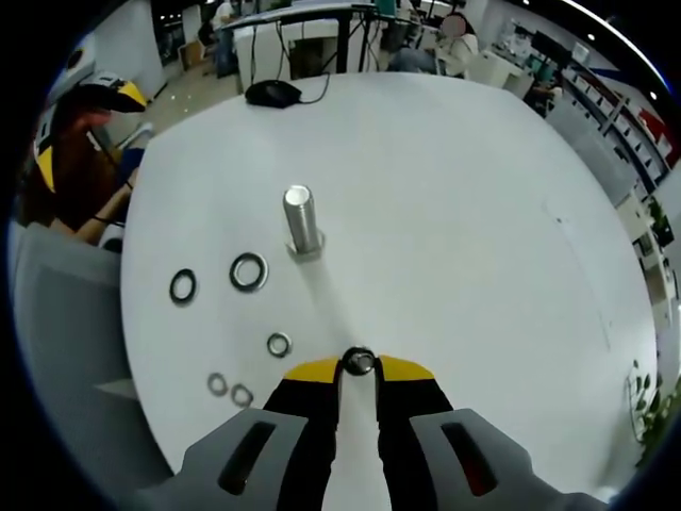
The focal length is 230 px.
Judging from the image, how far is the surface at [480, 196] from the surface at [328, 309]? (in centimetres) Digits only. Answer: 21.9
Is the surface at [529, 301] less than 7 cm away from where the picture was taken? Return a boolean. Answer: false
Which of the surface at [480, 196] and the surface at [447, 378] is at the greater distance from the camera? Answer: surface at [480, 196]
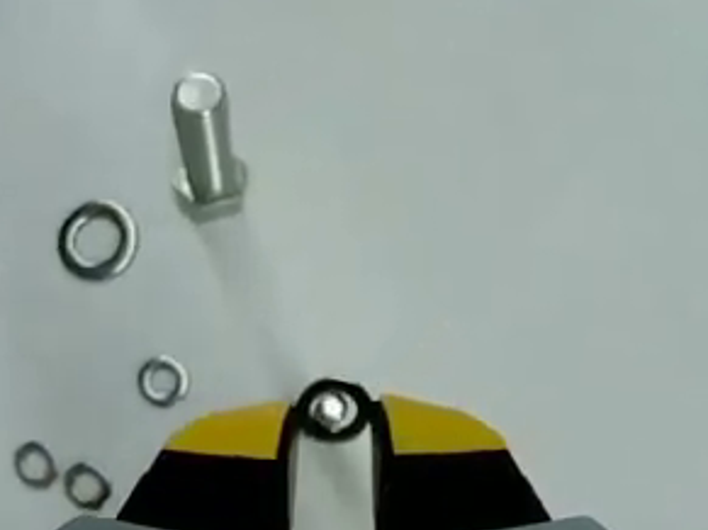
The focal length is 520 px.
Judging from the image, how far is the surface at [161, 292] from the surface at [154, 297]? (in centimetres) Digits only. Answer: 0.4
Is the surface at [363, 190] less than 9.3 cm away from where the picture was taken? Return a boolean. Answer: false
Which of the surface at [548, 3] and the surface at [103, 300] is at the greater distance from the camera? Answer: surface at [548, 3]
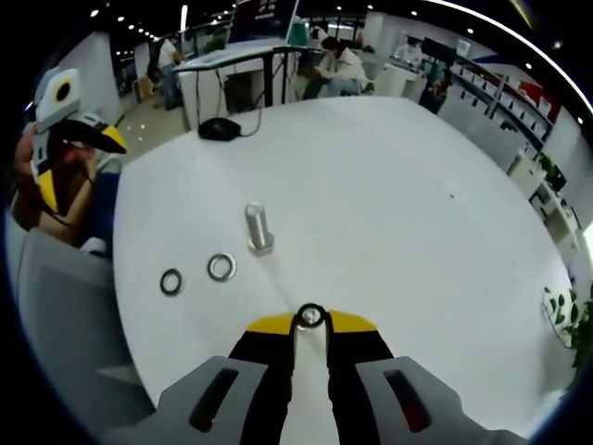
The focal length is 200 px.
Judging from the image, how far is the surface at [454, 286] from the surface at [185, 153]? (in centimetres) Digits only. Answer: 53.5
Is the surface at [226, 259] less than 10 cm away from where the picture was taken? Return a boolean. Answer: false
Which of the surface at [454, 286] and the surface at [303, 114] is at the greater distance from the camera? Answer: surface at [303, 114]
